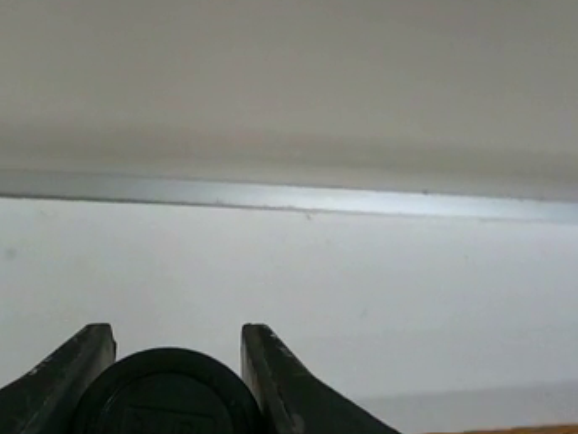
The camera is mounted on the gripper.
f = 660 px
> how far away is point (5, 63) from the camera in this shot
Estimated at 39.7 cm.
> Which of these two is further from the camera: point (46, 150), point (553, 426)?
That would be point (46, 150).
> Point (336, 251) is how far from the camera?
Approximately 47.7 cm.
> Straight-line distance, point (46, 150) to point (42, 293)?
It comes to 11.7 cm.
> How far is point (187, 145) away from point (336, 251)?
Approximately 13.4 cm.
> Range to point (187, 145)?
Roughly 48.5 cm from the viewpoint.
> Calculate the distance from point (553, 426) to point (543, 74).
I get 21.2 cm.
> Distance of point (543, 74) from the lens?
That's 43.7 cm.
